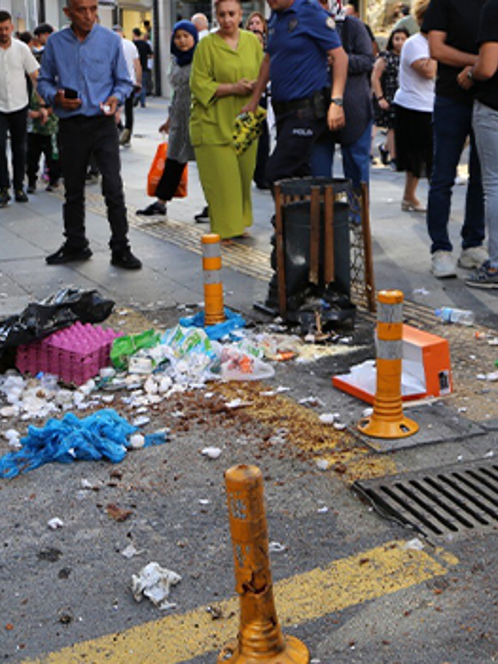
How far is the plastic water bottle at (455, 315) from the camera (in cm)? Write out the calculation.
Opposite edges: (434, 313), (475, 319)
Real span ~ 25.1 cm
Apparent span = sqrt((475 - 434)**2 + (319 - 313)**2) = 41 px
Focal length ~ 1080 px
Depth = focal length * real span / apparent span = 1080 * 25.1 / 41 = 661.2 cm
